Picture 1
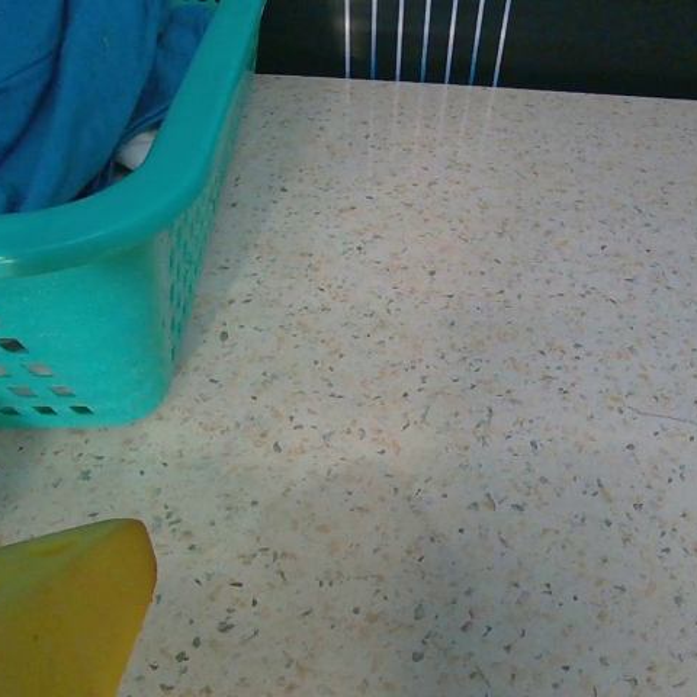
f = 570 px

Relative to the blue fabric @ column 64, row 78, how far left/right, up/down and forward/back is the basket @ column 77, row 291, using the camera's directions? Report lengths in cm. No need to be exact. right by 6, down by 9, back by 9
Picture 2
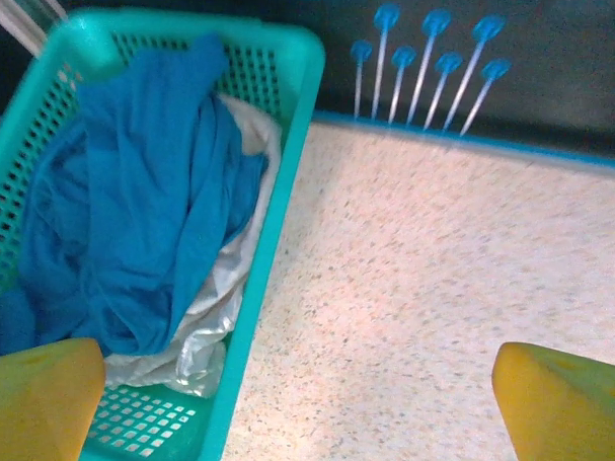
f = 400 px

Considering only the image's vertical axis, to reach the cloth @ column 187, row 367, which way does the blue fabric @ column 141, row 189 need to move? down
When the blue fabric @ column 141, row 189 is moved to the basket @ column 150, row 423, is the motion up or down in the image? down
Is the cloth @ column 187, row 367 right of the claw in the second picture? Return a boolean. False
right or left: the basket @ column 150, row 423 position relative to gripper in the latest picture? left
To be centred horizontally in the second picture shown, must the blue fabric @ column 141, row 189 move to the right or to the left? right
